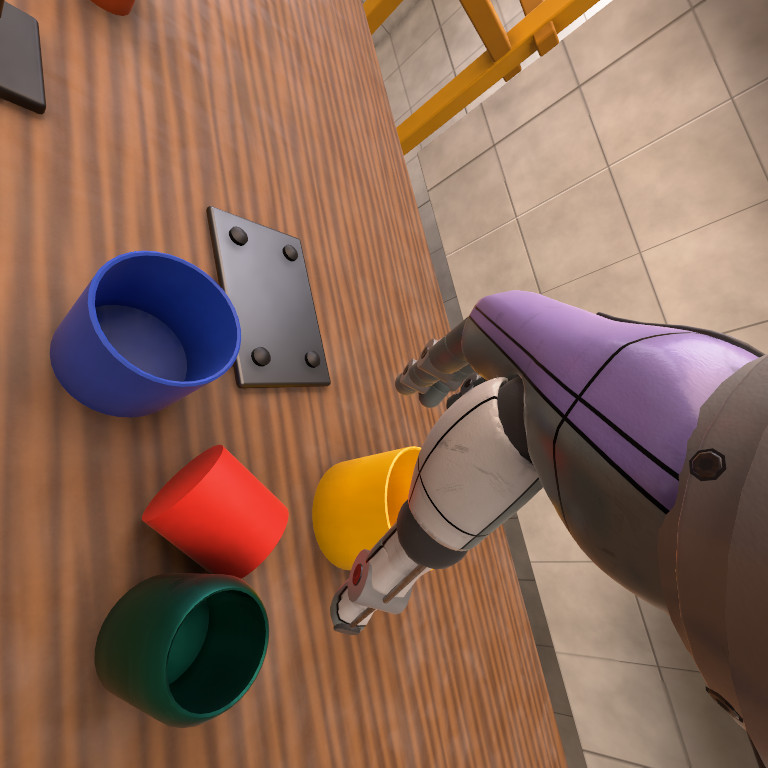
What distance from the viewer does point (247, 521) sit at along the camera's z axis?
21.7cm

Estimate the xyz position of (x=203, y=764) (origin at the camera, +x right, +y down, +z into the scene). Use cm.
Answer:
(-10.2, 21.5, 21.5)

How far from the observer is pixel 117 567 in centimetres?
21.0

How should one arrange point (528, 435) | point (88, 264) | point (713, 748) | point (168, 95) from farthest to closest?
point (713, 748)
point (168, 95)
point (88, 264)
point (528, 435)

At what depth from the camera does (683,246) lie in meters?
1.013

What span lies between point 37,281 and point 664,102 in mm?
1449

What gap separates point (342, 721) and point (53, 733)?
0.625 ft

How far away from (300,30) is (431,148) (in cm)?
107.9

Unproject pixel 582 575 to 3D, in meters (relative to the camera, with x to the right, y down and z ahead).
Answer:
(0.610, 0.588, 1.166)

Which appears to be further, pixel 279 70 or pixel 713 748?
pixel 713 748

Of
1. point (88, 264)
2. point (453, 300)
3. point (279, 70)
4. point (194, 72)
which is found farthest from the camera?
point (453, 300)

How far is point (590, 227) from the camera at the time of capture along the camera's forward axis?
1.146 meters

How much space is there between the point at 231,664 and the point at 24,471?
14.6cm

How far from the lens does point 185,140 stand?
326mm

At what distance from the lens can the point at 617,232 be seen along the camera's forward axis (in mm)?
1104

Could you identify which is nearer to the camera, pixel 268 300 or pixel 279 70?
pixel 268 300

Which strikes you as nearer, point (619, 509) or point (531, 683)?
point (619, 509)

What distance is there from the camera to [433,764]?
34.5 centimetres

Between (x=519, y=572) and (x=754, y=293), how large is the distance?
55.53 inches

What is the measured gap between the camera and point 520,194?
4.173ft

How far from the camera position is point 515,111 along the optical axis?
1280 millimetres

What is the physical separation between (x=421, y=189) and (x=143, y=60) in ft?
6.478

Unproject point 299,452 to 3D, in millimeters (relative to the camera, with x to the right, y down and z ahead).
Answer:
(-73, 59, 327)
